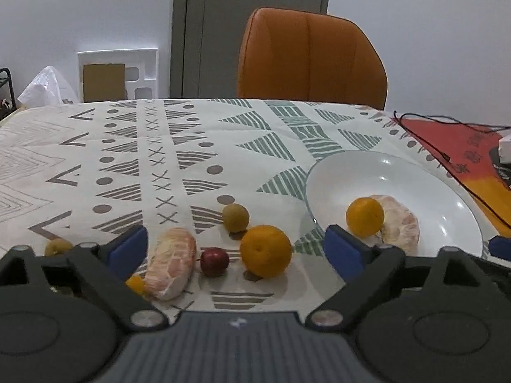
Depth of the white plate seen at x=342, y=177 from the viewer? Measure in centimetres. about 33.4 centimetres
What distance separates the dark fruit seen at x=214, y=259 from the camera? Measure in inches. about 9.1 inches
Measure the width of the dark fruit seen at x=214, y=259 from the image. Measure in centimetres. about 2.3 centimetres
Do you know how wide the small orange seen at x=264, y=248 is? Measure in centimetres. about 4.3 centimetres
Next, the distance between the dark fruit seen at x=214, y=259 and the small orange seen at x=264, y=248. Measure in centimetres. about 4.0 centimetres
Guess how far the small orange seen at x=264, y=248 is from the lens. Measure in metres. about 0.228 metres
